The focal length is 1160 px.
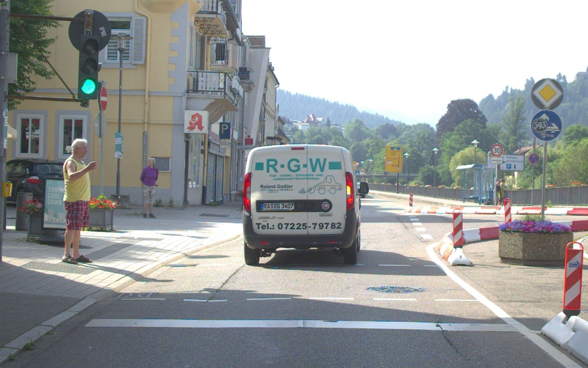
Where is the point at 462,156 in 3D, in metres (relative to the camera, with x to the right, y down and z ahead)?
(2.70, -0.44, 18.58)

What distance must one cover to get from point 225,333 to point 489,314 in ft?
10.0

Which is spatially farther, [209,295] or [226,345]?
[209,295]

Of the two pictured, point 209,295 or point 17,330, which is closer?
point 17,330

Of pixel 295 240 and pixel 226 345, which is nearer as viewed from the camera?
pixel 226 345

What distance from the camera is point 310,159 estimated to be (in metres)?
17.3

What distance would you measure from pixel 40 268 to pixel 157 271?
6.11 ft

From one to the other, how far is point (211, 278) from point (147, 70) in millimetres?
26878

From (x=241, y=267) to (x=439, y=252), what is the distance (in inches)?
184

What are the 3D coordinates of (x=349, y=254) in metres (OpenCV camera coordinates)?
(0.85, 1.06, 17.70)

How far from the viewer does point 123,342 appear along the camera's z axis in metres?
9.78

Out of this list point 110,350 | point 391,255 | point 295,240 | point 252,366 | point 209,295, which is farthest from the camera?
point 391,255

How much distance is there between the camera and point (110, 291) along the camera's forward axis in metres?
13.7

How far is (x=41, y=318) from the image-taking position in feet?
35.9

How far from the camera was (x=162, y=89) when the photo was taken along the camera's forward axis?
136ft

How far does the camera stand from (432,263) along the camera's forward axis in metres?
18.2

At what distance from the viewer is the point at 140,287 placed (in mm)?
14722

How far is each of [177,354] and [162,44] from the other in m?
33.2

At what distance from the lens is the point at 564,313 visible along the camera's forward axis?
12184mm

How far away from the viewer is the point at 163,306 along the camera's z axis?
486 inches

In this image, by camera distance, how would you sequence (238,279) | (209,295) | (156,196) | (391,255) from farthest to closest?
(156,196) > (391,255) > (238,279) > (209,295)

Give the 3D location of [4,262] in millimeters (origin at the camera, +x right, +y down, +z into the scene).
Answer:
(-3854, 1038, 15491)

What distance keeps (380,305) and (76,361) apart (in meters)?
4.52
